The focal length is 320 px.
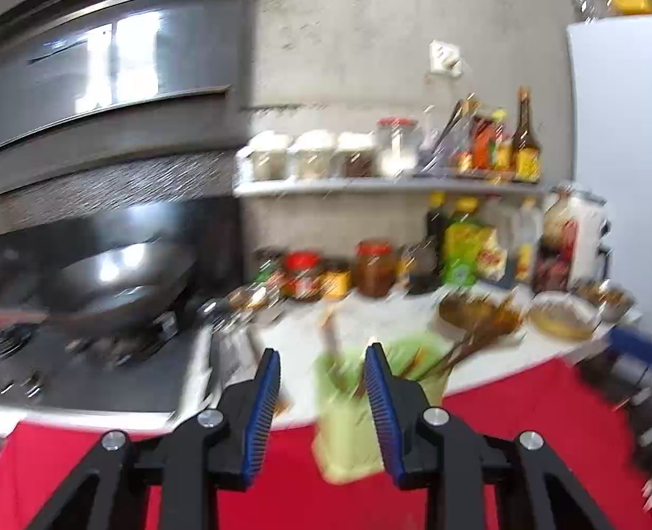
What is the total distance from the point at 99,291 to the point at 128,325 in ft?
0.765

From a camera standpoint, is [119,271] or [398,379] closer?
[398,379]

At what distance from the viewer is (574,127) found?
81.7 cm

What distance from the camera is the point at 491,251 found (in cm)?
80.1

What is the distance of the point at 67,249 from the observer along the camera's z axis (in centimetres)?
65.2

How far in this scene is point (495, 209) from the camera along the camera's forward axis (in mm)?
794

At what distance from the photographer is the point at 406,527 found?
0.249 m

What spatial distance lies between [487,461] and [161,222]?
778mm

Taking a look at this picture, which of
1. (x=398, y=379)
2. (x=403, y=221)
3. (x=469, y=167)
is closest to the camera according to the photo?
(x=398, y=379)

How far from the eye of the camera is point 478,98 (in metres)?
0.742

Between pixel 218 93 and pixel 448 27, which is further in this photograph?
pixel 448 27

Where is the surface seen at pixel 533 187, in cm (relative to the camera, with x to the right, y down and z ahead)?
(55.1, -21.0, 71.6)

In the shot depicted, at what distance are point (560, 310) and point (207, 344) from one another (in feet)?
2.540

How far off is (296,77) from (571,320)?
2.700 feet

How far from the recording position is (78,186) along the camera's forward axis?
614 mm

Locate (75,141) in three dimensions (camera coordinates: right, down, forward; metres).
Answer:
(-0.580, -0.298, 0.549)

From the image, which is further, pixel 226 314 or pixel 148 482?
pixel 226 314

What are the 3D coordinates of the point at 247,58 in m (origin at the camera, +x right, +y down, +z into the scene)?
(-0.175, -0.472, 0.613)

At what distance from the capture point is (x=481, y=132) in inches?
28.02

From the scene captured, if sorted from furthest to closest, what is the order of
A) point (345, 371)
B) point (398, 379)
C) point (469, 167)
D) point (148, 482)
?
point (469, 167) > point (345, 371) > point (398, 379) > point (148, 482)

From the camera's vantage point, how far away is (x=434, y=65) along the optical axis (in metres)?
0.691

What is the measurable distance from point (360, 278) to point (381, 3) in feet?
2.355

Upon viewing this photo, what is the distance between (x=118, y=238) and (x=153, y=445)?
776 millimetres
